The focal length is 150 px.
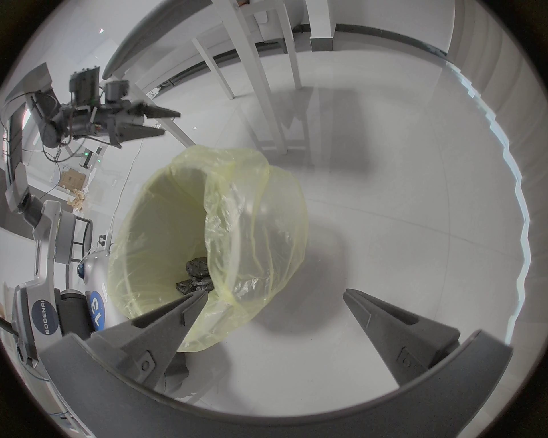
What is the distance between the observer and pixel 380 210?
1.012 feet

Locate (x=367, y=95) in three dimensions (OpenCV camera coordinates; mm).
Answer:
(362, -479, 403)

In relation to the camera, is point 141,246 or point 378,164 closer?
point 141,246

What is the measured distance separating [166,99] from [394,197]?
1860 millimetres

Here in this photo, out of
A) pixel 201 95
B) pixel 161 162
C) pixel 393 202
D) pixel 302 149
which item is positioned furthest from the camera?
pixel 201 95

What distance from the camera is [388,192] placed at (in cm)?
31.1

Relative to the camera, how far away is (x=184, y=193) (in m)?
0.22

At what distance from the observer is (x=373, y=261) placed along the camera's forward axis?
28.6 centimetres

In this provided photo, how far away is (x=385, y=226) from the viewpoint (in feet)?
0.97

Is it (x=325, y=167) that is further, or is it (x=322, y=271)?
(x=325, y=167)

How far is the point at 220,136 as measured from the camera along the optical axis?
0.53 metres

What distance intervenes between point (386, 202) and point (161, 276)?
0.51 m

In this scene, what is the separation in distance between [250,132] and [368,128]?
0.40 m

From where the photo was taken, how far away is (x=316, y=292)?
1.001 ft

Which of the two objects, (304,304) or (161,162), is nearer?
(304,304)

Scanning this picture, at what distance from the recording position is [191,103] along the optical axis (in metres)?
0.73

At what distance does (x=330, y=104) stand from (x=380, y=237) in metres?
0.48

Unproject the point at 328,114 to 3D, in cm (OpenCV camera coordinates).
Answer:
(18.5, -35.6, 42.1)

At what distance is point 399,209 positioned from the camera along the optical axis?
0.966 feet

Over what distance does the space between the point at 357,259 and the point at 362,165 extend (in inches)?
9.64

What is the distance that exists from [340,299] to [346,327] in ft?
0.23

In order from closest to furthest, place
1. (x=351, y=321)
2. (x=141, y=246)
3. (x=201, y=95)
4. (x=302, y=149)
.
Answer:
(x=141, y=246) → (x=351, y=321) → (x=302, y=149) → (x=201, y=95)

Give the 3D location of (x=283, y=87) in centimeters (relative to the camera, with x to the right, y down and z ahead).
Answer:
(4.5, -58.4, 52.3)
